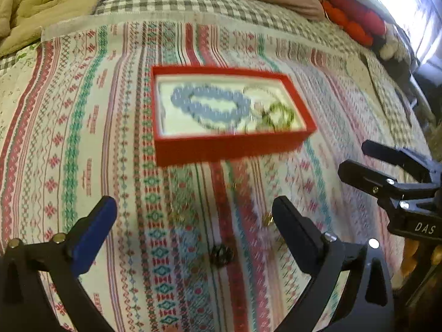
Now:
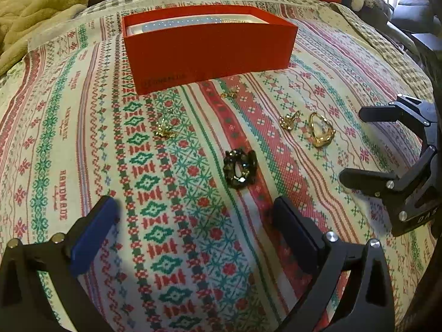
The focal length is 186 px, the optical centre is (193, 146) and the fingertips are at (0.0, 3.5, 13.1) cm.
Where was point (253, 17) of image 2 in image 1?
[282, 88]
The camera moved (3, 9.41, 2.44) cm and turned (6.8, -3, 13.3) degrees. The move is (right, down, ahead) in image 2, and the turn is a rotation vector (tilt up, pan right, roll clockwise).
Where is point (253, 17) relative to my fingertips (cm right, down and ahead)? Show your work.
Same point in image 1: (282, 88)
Lens distortion: too large to triangulate
Depth ≈ 19.6 cm
Right of the camera ≈ 8.1 cm
Down from the camera ≈ -17.3 cm
From the fingertips = (right, down, depth) − fingertips = (8.1, -17.3, 19.6) − (0.0, 3.5, 13.1) = (8.1, -20.8, 6.5) cm
Between the fingers? no
